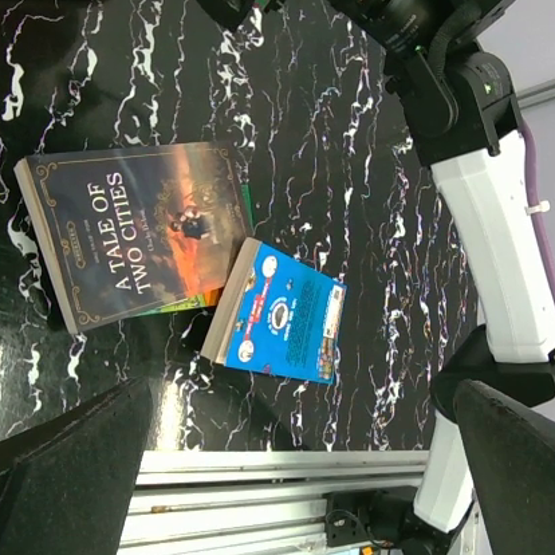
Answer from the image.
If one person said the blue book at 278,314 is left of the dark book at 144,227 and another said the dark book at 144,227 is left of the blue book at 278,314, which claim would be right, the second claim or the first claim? the second claim
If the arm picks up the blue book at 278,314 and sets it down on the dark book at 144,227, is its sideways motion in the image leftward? yes
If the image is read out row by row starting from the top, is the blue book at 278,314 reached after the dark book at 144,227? yes
